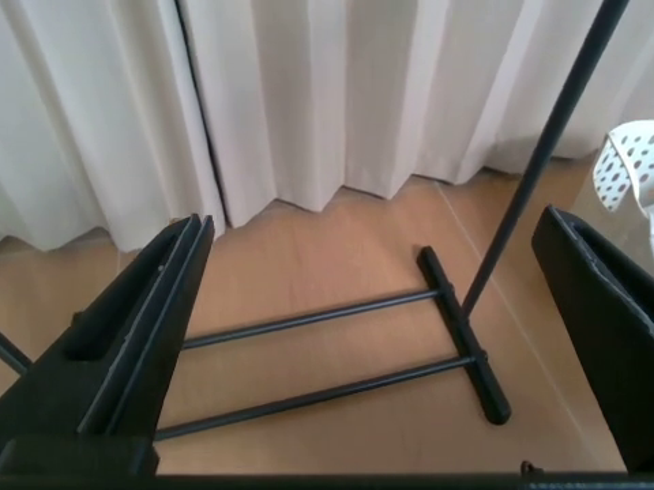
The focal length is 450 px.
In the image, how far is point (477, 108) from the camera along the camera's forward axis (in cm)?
98.7

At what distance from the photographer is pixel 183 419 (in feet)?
2.638

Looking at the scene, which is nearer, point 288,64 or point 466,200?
point 288,64

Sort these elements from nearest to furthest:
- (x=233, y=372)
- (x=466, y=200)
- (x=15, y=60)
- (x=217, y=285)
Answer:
(x=15, y=60) → (x=233, y=372) → (x=217, y=285) → (x=466, y=200)

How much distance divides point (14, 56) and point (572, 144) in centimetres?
126.3

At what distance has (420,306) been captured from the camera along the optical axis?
0.963 m

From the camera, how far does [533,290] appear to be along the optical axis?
995mm

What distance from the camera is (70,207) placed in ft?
3.120

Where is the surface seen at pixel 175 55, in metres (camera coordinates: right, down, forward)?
(-0.238, -0.299, 0.706)

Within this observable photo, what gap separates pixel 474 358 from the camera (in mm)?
855

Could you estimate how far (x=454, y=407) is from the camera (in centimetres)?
82.5

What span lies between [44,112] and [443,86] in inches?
30.74

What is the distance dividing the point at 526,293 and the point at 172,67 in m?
0.843

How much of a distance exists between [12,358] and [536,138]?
115.6cm

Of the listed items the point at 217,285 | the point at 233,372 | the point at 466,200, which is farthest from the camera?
the point at 466,200

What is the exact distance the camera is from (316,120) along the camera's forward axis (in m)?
0.896

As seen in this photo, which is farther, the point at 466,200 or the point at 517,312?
the point at 466,200

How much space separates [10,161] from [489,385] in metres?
0.966

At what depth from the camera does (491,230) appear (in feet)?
3.633

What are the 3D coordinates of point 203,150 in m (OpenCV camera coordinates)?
(-0.234, -0.182, 0.860)

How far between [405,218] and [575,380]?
51.8cm

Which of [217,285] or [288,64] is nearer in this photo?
[288,64]

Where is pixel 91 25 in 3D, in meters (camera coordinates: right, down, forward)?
(-0.363, -0.341, 0.696)
